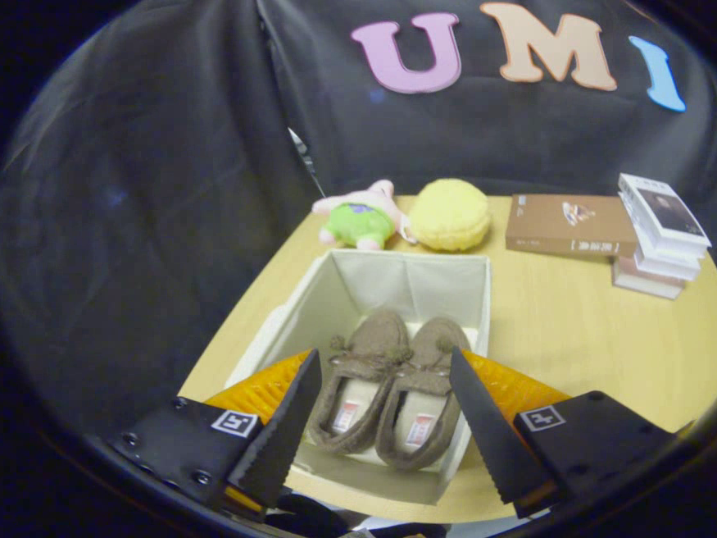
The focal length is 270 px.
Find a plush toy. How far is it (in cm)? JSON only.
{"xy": [367, 216], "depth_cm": 51.5}
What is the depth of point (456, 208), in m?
0.48
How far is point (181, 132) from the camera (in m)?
0.41
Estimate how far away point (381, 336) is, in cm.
33.4
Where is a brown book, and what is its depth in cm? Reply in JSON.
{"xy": [560, 225], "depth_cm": 44.7}
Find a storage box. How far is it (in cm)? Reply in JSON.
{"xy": [356, 282], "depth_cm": 35.5}
